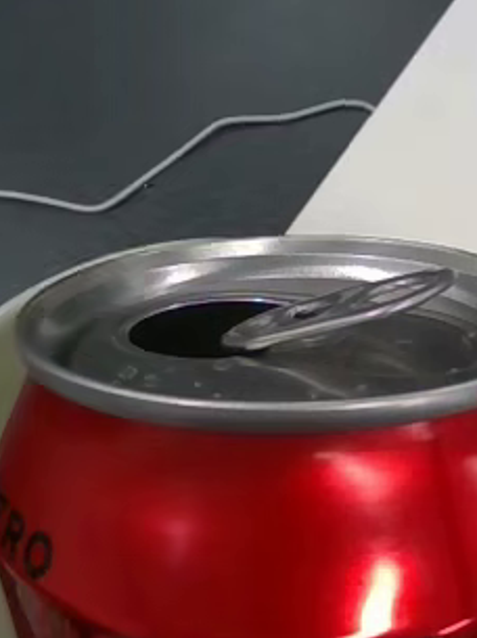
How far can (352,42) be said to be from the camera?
4.386 ft

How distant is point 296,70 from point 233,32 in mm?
118

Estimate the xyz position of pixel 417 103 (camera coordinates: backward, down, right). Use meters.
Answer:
(-0.510, -0.132, 0.111)

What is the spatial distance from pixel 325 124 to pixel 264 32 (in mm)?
183

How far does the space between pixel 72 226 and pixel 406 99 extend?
848 millimetres

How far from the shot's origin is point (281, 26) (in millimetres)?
1349

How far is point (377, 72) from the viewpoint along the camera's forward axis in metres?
1.324

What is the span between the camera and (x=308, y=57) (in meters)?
1.335

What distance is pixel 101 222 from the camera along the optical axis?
1.281 metres

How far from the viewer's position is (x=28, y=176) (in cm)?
130.7

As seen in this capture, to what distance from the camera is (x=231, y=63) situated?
133.8 cm

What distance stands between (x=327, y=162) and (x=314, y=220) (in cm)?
83.0

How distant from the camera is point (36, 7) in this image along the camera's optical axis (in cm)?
137.0

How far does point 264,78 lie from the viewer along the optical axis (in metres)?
1.330

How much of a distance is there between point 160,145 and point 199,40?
0.609 ft

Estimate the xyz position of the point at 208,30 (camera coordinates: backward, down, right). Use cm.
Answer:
(-135.2, -45.5, -4.5)

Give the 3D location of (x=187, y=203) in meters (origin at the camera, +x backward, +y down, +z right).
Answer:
(-1.283, -0.173, -0.076)
